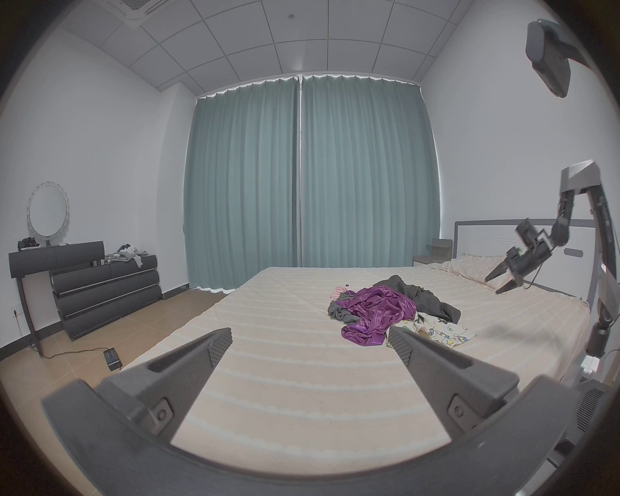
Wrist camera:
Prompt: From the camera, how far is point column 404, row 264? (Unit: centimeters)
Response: Point column 404, row 264 appears at a camera distance of 184.4 centimeters.

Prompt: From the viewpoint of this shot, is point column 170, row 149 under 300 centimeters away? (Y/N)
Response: Y

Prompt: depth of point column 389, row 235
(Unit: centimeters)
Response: Point column 389, row 235 lies at roughly 177.3 centimeters from the camera.

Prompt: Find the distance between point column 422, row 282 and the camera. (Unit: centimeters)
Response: The range from the camera to point column 422, row 282 is 98.2 centimeters.

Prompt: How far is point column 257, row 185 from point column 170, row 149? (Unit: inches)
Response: distance from point column 257, row 185 to point column 170, row 149 is roughly 51.8 inches

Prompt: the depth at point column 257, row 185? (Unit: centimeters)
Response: The range from the camera to point column 257, row 185 is 181.0 centimeters.

